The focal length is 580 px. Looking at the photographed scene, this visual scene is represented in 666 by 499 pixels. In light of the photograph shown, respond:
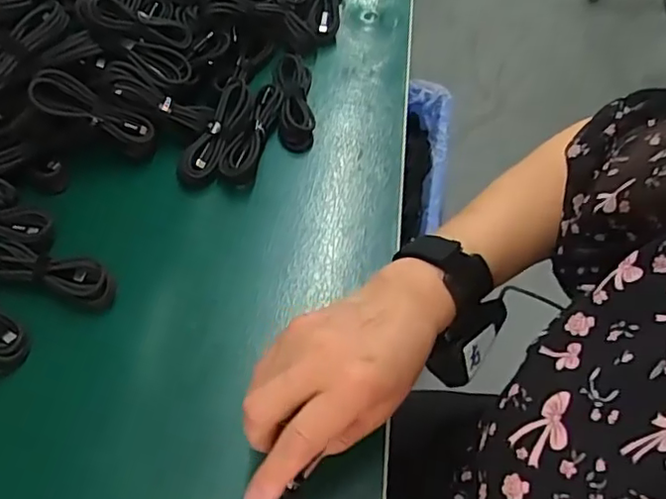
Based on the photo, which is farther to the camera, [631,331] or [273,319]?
[273,319]

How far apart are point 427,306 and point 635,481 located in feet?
0.498

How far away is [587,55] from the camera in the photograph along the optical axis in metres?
1.918

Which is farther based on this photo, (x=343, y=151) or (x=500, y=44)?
(x=500, y=44)

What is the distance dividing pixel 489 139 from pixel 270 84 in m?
1.181

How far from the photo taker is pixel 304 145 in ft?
1.777

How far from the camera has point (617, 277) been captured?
0.951 feet

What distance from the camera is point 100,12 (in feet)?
1.506

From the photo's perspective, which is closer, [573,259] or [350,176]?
[573,259]

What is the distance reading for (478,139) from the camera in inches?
63.88

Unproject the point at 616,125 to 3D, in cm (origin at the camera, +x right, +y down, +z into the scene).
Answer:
(18.6, -8.4, 40.1)

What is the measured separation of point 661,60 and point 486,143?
0.719m

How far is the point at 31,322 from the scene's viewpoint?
1.415 feet

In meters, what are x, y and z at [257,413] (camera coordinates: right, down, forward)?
(-0.042, 0.087, 0.314)

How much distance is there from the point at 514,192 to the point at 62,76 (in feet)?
1.222

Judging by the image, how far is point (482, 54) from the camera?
182.0 centimetres

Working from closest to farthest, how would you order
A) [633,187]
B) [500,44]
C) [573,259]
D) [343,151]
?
1. [633,187]
2. [573,259]
3. [343,151]
4. [500,44]

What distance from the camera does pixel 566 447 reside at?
26.5cm

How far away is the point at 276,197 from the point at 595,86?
67.68 inches

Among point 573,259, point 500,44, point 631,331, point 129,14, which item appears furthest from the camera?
point 500,44

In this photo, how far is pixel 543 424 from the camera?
0.278 metres

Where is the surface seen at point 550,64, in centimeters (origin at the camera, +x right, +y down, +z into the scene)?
(68.8, -59.7, 189.0)

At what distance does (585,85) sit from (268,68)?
5.449 ft
